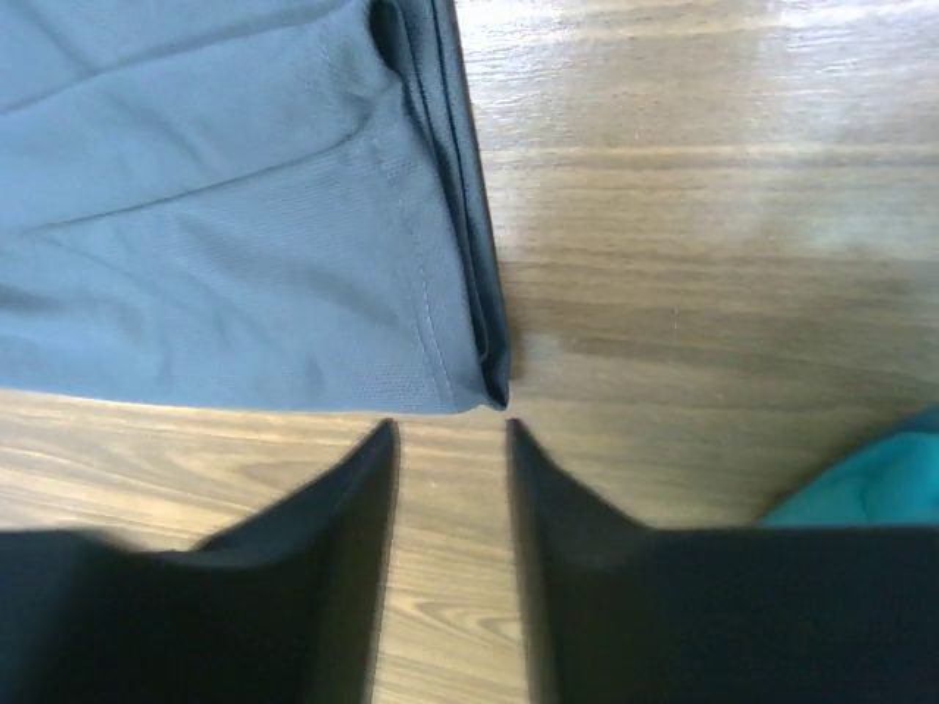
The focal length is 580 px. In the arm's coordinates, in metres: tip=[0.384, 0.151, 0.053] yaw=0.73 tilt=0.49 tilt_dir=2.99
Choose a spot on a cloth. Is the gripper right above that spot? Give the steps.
Cloth: at (882, 484)
Spot straight below the gripper: (481, 379)
Gap right in the image ~ 0.104 m
Gap up in the image ~ -0.005 m
Image right, in the arm's axes = (cos(yaw), sin(yaw)) = (cos(0.73), sin(0.73)) = (0.745, 0.667)
Image up, in the arm's axes = (-sin(yaw), cos(yaw)) = (-0.667, 0.745)
Move = gap right * image right + gap up * image up = 0.104 * (0.745, 0.667) + (-0.005) * (-0.667, 0.745) = (0.081, 0.066) m
New position = tip + move = (0.384, 0.151) + (0.081, 0.066) = (0.465, 0.217) m
Length of the move = sqrt(0.081**2 + 0.066**2) = 0.104 m
Lined up (within 0.02 m)? 0.104 >= 0.02, so no
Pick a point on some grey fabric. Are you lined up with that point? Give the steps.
Grey fabric: at (245, 219)
Spot straight below the gripper: (481, 379)
Gap right in the image ~ -0.079 m
Gap up in the image ~ 0.041 m
Image right, in the arm's axes = (cos(yaw), sin(yaw)) = (cos(0.73), sin(0.73)) = (0.745, 0.667)
Image up, in the arm's axes = (-sin(yaw), cos(yaw)) = (-0.667, 0.745)
Move = gap right * image right + gap up * image up = -0.079 * (0.745, 0.667) + 0.041 * (-0.667, 0.745) = (-0.086, -0.022) m
New position = tip + move = (0.384, 0.151) + (-0.086, -0.022) = (0.298, 0.129) m
Length of the move = sqrt((-0.086)**2 + (-0.022)**2) = 0.089 m
Lined up (within 0.02 m)? 0.089 >= 0.02, so no
